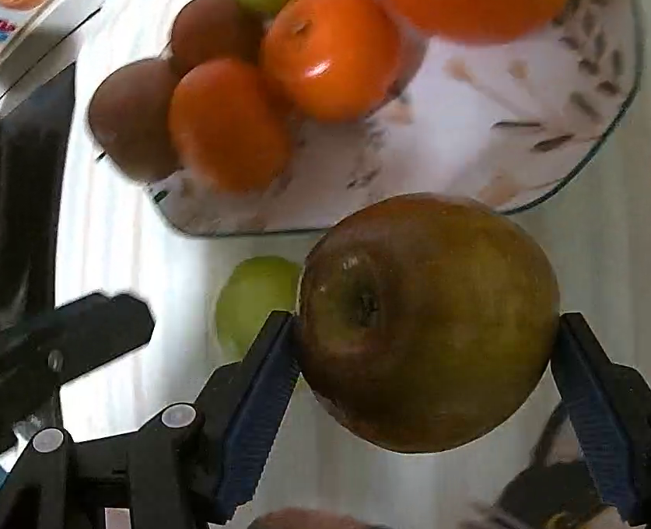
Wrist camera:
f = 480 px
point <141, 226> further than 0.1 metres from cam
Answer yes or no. Yes
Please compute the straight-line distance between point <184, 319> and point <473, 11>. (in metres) 0.236 metres
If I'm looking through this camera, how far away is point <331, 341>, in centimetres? 10.3 centimetres
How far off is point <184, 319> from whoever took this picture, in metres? 0.290 metres
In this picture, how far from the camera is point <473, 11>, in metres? 0.139 metres
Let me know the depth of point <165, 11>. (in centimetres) 33.6 centimetres
